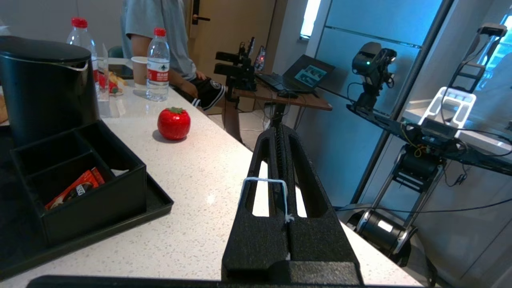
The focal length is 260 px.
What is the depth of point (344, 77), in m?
1.54
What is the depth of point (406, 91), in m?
1.32
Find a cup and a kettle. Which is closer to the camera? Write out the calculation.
Cup: pixel (139, 61), depth ≈ 83.9 cm
Kettle: pixel (47, 80), depth ≈ 37.8 cm
Compare the depths: 37.8 < 83.9
Closer: kettle
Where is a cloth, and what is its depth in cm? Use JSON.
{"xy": [148, 14], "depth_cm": 114.9}
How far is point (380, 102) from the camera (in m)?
1.40
